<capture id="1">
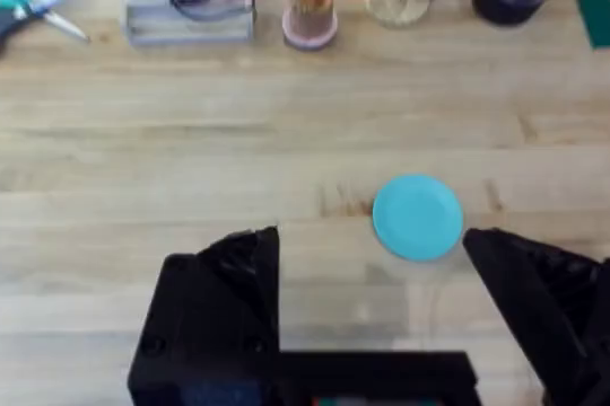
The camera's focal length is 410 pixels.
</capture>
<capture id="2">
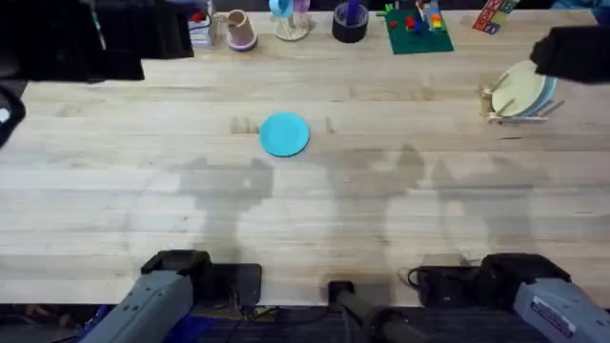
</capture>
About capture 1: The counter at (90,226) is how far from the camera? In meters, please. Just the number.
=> 0.539
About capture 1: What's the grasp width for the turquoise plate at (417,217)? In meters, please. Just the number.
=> 0.115
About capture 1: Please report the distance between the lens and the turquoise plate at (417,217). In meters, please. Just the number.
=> 0.531
